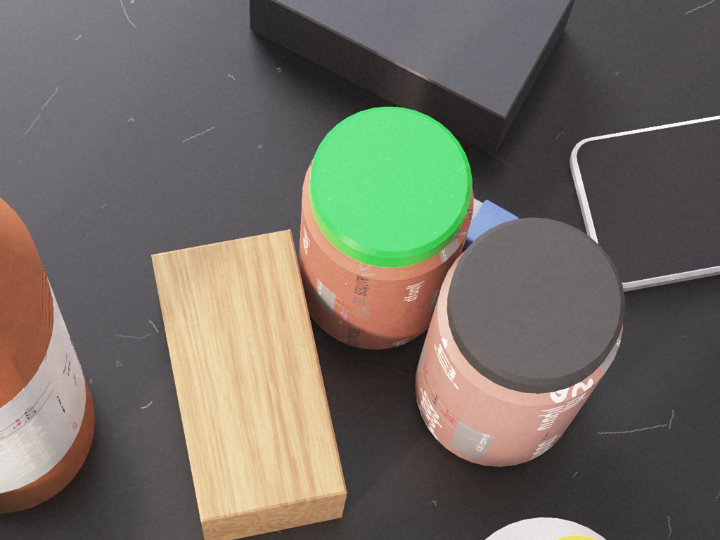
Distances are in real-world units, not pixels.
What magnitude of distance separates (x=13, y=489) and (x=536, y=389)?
0.690 feet

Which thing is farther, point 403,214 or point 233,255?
point 233,255

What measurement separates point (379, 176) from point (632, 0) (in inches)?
8.65

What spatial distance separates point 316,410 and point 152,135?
163 mm

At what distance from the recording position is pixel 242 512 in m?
0.68

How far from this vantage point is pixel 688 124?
786 mm

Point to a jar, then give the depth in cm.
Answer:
(382, 225), 64.5 cm

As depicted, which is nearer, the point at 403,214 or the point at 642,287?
the point at 403,214

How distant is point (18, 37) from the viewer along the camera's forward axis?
792 mm

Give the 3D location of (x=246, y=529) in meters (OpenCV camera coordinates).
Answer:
(-0.045, 0.104, 0.709)

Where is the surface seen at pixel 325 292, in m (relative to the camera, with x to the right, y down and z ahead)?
(-0.014, 0.009, 0.703)

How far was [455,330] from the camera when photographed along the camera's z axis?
24.72 inches

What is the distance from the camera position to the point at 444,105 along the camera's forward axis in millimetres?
766

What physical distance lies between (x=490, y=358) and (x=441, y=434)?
0.11 metres

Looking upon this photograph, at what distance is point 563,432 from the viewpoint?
2.381 feet

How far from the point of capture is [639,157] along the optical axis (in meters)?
0.78

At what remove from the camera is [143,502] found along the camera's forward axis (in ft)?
2.39

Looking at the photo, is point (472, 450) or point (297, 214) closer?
point (472, 450)
